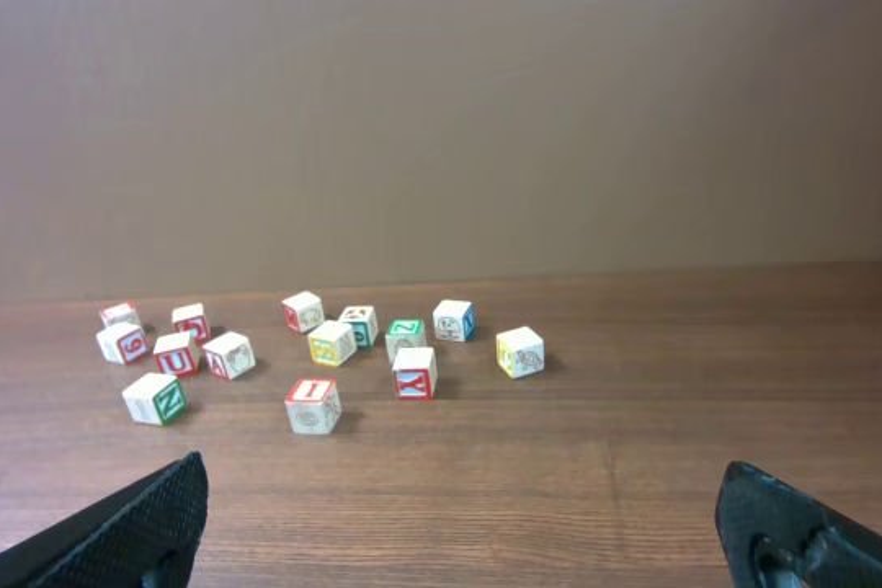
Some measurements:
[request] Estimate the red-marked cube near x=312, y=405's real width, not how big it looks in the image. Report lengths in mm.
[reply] 39
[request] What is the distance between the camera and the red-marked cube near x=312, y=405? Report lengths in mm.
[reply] 390
